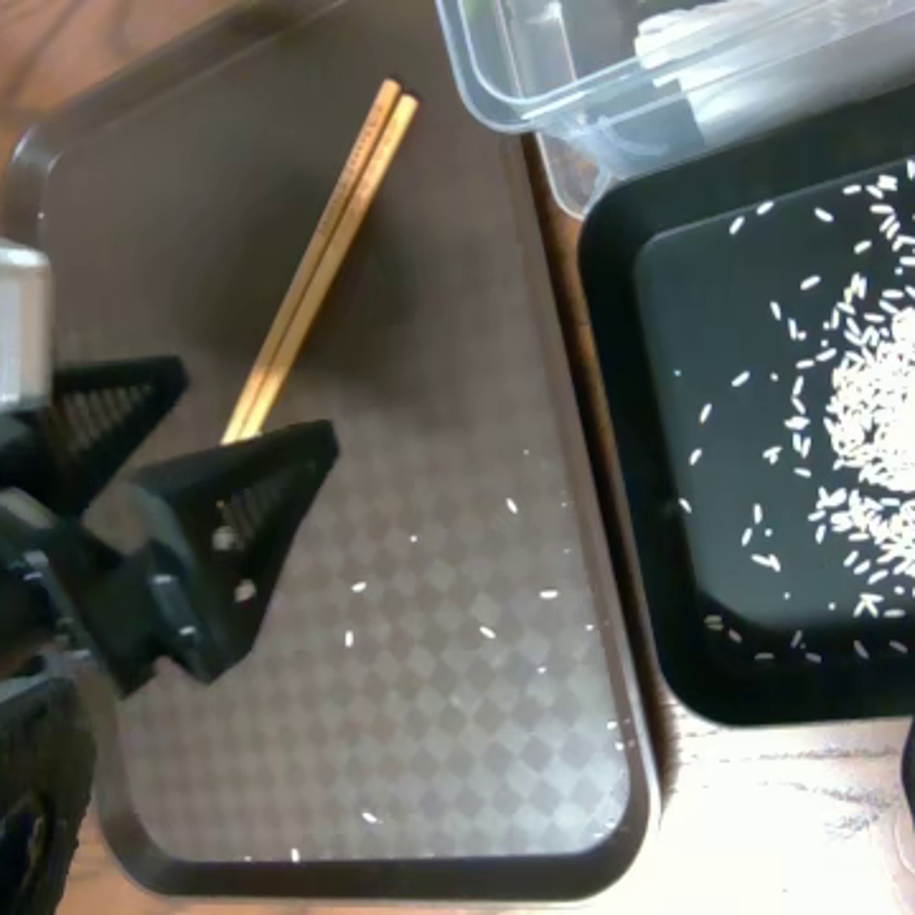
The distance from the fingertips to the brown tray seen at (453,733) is 27.2 centimeters.
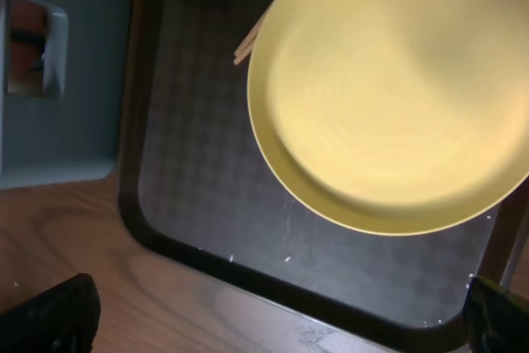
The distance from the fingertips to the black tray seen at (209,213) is 21.5 centimeters.
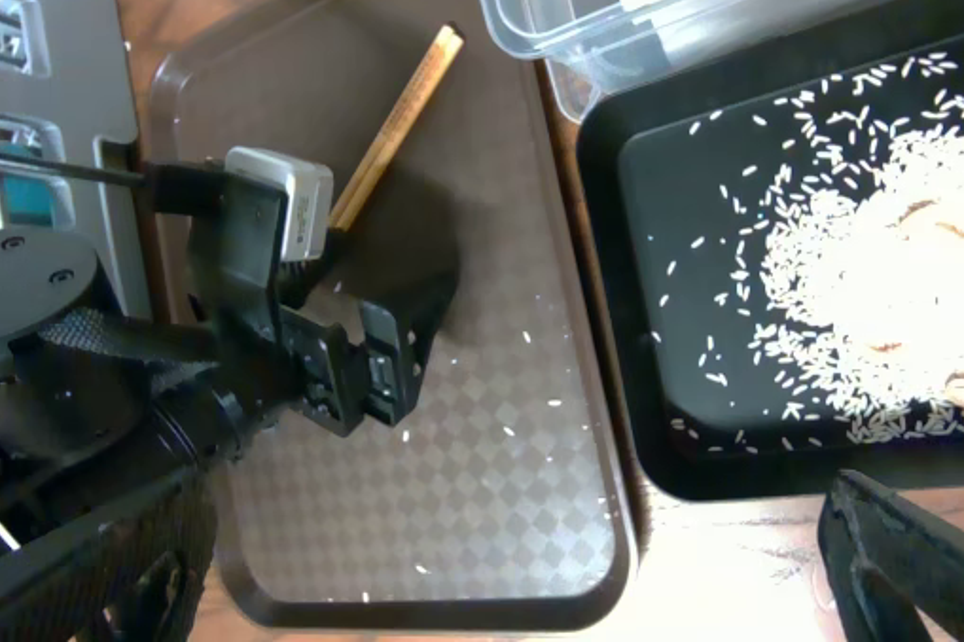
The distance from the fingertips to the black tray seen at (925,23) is 28.0 centimeters.
